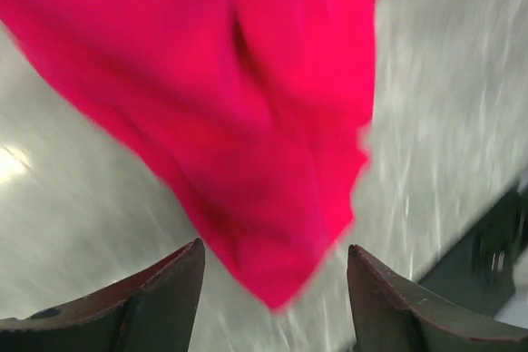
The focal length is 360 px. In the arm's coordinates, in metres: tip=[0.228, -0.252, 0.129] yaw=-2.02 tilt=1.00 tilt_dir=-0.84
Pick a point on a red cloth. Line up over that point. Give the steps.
Red cloth: pixel (237, 89)
Where the gripper would land: (198, 235)
Error right in the picture ≈ 0.007 m
Error up in the picture ≈ 0.088 m
Picture right, in the arm's axes = (cos(yaw), sin(yaw)) = (cos(-2.02), sin(-2.02)) = (-0.434, -0.901)
Picture up, in the arm's axes = (-sin(yaw), cos(yaw)) = (0.901, -0.434)
Move = error right · picture right + error up · picture up = 0.007 · (-0.434, -0.901) + 0.088 · (0.901, -0.434) = (0.076, -0.044) m
Target = tip + move = (0.228, -0.252) + (0.076, -0.044) = (0.304, -0.296) m
Length of the move = √(0.076² + (-0.044)²) = 0.088 m
Lined up to begin with (within 0.02 m)? 0.088 ≥ 0.02, so no
